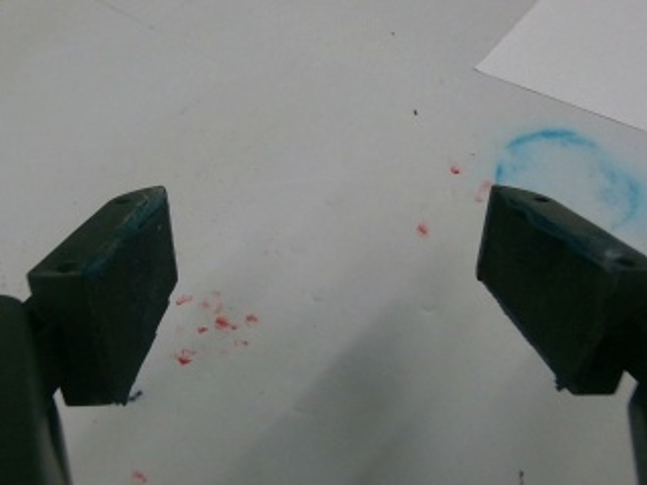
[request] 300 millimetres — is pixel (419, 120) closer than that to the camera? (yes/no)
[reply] Yes.
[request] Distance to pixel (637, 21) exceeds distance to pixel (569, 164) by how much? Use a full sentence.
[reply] Compared with pixel (569, 164), pixel (637, 21) is farther from the lens by 33 millimetres.
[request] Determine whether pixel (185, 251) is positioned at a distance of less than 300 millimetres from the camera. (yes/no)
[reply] Yes.
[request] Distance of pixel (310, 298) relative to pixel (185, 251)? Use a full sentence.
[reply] distance from pixel (185, 251) to pixel (310, 298) is roughly 54 millimetres
